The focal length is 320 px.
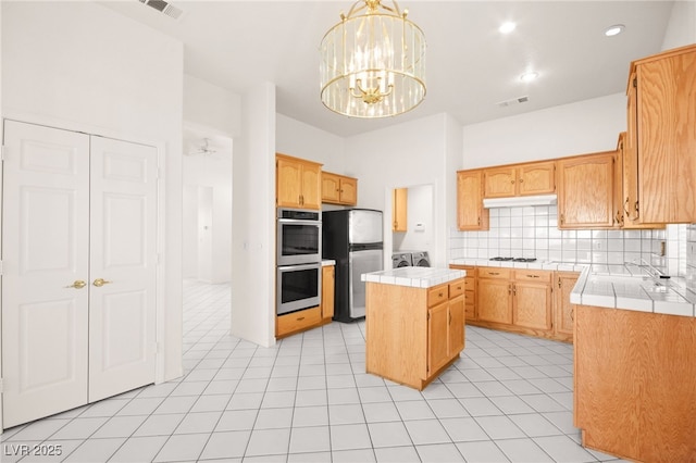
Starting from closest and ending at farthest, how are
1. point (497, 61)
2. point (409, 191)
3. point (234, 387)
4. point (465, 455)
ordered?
point (465, 455), point (234, 387), point (497, 61), point (409, 191)

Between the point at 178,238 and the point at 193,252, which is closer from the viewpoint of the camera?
the point at 178,238

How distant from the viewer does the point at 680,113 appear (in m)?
1.66

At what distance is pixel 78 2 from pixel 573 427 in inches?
178

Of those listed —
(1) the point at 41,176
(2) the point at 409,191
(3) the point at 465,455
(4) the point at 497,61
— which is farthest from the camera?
(2) the point at 409,191

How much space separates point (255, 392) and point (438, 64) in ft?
11.6

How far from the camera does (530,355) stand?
3.35 m

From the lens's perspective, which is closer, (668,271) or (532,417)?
(532,417)

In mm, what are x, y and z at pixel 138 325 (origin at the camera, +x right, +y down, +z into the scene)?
(-1702, 765, 2637)

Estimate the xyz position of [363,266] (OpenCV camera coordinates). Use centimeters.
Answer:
(23, 52, 476)

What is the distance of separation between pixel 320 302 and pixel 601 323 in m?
3.18

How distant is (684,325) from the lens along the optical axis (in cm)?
168

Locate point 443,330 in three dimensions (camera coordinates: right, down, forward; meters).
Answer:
(0.82, 0.86, 2.79)

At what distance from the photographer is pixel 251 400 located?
246 centimetres

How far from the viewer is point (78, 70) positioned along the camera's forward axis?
237 cm

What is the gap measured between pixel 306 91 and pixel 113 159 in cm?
226

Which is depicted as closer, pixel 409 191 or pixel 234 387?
pixel 234 387

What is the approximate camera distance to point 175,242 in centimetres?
286

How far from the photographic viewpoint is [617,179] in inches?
144

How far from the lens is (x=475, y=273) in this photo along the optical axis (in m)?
4.39

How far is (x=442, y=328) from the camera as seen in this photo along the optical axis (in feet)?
9.10

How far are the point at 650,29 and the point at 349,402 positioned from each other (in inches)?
155

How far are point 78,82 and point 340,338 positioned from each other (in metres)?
3.44
